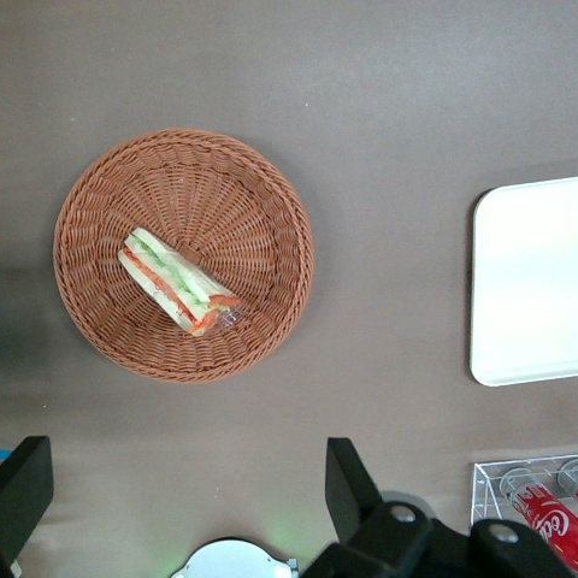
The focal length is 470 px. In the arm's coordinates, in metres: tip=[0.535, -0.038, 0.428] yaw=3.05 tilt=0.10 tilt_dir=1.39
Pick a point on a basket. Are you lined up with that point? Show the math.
Basket: at (195, 187)
Going straight down, the gripper lands at: (217, 247)
Gap right in the picture ≈ -0.025 m
Gap up in the picture ≈ 0.070 m
Picture right, in the arm's axes = (cos(yaw), sin(yaw)) = (cos(3.05), sin(3.05)) = (-0.996, 0.091)
Picture up, in the arm's axes = (-sin(yaw), cos(yaw)) = (-0.091, -0.996)
Move = gap right * picture right + gap up * picture up = -0.025 * (-0.996, 0.091) + 0.070 * (-0.091, -0.996) = (0.019, -0.072) m
New position = tip + move = (0.535, -0.038) + (0.019, -0.072) = (0.554, -0.110) m
Distance to move = sqrt(0.019^2 + (-0.072)^2) = 0.074 m
Lined up (within 0.02 m)? 0.074 >= 0.02, so no
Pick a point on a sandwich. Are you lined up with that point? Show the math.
Sandwich: at (182, 289)
Going straight down, the gripper lands at: (217, 247)
Gap right in the picture ≈ -0.035 m
Gap up in the picture ≈ -0.029 m
Picture right, in the arm's axes = (cos(yaw), sin(yaw)) = (cos(3.05), sin(3.05)) = (-0.996, 0.091)
Picture up, in the arm's axes = (-sin(yaw), cos(yaw)) = (-0.091, -0.996)
Move = gap right * picture right + gap up * picture up = -0.035 * (-0.996, 0.091) + (-0.029) * (-0.091, -0.996) = (0.037, 0.026) m
New position = tip + move = (0.535, -0.038) + (0.037, 0.026) = (0.572, -0.012) m
Distance to move = sqrt(0.037^2 + 0.026^2) = 0.045 m
Lined up (within 0.02 m)? 0.045 >= 0.02, so no
